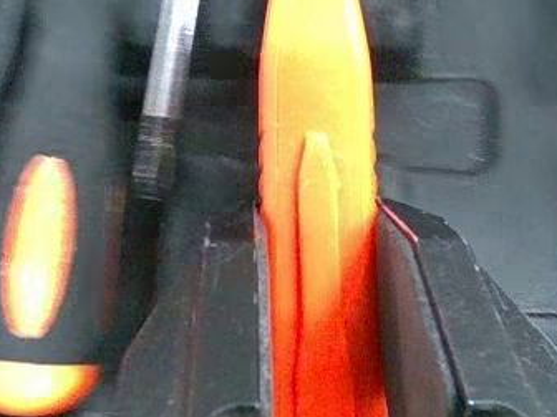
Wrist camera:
Operator: What distance is the surface at (52,394) from the camera at? Give it in inches. Use a full sentence.
Robot: From the lens, the surface at (52,394) is about 4.2 inches away.
Operator: If I drew a straight line from the surface at (52,394) to the small slim orange screwdriver @ (312,153), how long would it be? Give it in inches. Use a full sentence.
Robot: The direct distance between the surface at (52,394) and the small slim orange screwdriver @ (312,153) works out to 2.4 inches.
Operator: Which object has the greater depth, the surface at (40,412) or the small slim orange screwdriver @ (312,153)? Use a full sentence.
Robot: Of the pair the surface at (40,412) and the small slim orange screwdriver @ (312,153), the one farther out is the surface at (40,412).
Operator: Find out if the surface at (231,263) is farther than 7 inches from the camera
(Y/N)
Robot: N
Operator: What's the depth to the surface at (365,19)? Give it in inches. Use a full sentence.
Robot: The surface at (365,19) appears at a camera distance of 4.4 inches.
Operator: I need the depth offset of the surface at (108,23) relative to the surface at (335,340), please. Give it in inches. Use a full sentence.
Robot: Along the depth axis, the surface at (108,23) lies beyond the surface at (335,340) by 1.3 inches.
